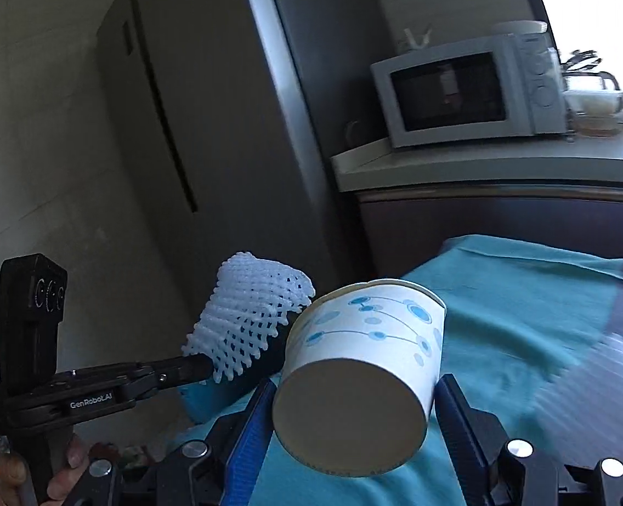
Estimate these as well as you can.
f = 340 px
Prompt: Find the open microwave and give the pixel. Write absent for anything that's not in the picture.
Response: absent

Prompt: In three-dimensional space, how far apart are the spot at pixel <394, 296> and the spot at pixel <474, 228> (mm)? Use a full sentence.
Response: The spot at pixel <394, 296> and the spot at pixel <474, 228> are 566 millimeters apart.

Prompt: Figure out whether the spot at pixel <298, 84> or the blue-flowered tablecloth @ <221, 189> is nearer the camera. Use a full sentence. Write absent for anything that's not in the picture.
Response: absent

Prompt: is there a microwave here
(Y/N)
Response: Y

